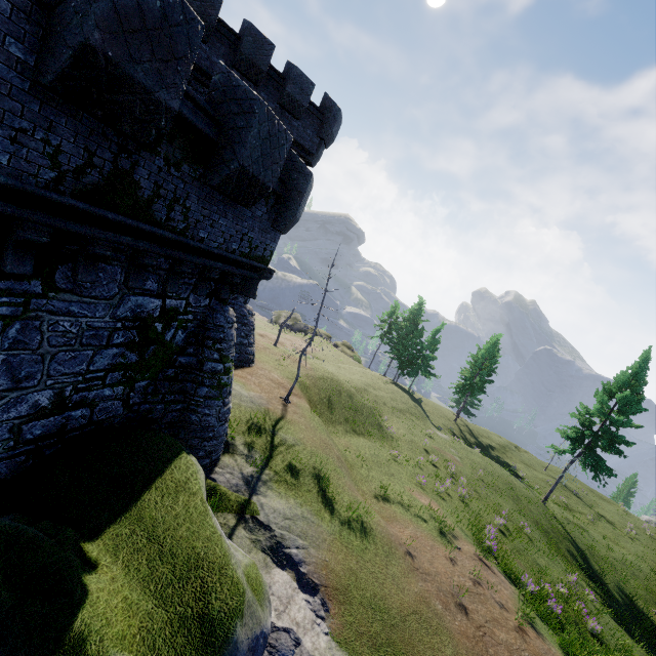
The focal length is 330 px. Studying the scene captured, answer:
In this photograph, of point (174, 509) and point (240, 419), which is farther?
point (240, 419)

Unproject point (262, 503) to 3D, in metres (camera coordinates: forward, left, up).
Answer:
(10.41, 2.07, -5.58)

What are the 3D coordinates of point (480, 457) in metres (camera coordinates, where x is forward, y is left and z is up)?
(30.81, -14.30, -12.18)

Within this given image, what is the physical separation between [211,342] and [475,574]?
12300 millimetres

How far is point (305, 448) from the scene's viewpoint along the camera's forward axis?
1420 cm

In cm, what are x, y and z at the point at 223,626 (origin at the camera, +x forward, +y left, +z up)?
(596, 189, -543)

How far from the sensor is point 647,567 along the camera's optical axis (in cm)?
2731

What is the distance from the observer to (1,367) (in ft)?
18.0

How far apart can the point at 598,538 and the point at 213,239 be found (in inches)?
1526

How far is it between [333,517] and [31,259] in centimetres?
1091

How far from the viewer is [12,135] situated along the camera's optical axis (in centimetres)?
402

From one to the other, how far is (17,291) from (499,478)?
32.8 metres

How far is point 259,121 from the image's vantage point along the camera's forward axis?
253 inches

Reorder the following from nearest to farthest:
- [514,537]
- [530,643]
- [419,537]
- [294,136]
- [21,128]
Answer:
[21,128]
[530,643]
[419,537]
[294,136]
[514,537]

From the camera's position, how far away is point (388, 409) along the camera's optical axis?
31.2 metres

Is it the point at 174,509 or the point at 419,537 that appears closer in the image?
the point at 174,509

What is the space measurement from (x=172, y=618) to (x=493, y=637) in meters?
9.57

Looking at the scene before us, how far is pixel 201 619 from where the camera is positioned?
19.5 feet

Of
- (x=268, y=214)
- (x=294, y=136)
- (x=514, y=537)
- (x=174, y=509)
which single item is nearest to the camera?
(x=174, y=509)

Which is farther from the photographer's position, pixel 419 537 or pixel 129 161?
pixel 419 537

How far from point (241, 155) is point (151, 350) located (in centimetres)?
517

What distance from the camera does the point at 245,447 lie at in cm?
1227

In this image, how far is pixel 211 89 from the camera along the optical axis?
22.0 ft
